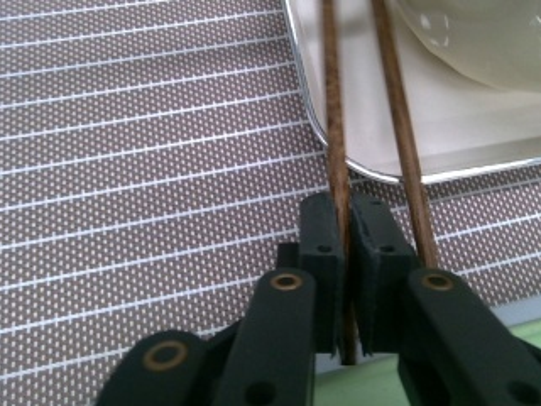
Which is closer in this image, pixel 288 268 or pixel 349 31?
pixel 288 268

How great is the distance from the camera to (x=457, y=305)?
6.0cm

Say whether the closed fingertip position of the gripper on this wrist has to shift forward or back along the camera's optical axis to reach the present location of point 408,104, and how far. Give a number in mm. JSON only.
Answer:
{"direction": "forward", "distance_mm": 19}

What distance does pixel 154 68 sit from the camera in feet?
0.463

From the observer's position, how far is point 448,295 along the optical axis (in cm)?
6.2

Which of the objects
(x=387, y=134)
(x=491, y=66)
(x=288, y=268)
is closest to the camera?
(x=288, y=268)

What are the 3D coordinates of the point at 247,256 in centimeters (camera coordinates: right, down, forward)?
(-0.7, 1.7, 12.0)

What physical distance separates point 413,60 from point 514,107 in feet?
0.139

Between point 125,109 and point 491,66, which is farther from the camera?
point 125,109

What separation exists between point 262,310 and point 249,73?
102mm

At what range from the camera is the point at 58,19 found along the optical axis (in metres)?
0.148

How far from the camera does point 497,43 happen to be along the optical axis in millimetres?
94

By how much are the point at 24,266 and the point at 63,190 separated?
0.086ft

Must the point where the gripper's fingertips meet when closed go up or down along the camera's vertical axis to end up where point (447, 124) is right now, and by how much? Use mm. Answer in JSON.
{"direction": "up", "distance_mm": 36}

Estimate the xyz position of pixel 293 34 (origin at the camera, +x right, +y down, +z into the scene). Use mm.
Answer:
(7, -52, 114)

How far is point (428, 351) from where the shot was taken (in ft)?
0.192

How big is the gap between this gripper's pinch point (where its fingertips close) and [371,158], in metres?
0.031

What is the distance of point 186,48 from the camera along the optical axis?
14.3cm

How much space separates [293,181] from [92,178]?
6.8 centimetres

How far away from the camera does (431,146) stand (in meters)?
0.127

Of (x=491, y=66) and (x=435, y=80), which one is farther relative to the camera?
(x=435, y=80)

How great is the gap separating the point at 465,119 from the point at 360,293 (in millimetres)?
88

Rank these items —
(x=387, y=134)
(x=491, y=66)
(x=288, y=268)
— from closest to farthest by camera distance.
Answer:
(x=288, y=268) < (x=491, y=66) < (x=387, y=134)

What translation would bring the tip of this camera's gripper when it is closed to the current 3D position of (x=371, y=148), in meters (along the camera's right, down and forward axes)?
(0.016, -0.027, 0.015)

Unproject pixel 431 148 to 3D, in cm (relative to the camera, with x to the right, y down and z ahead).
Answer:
(5.8, -2.0, 12.7)

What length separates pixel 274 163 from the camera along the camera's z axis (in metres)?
0.128

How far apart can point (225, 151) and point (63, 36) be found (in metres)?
0.079
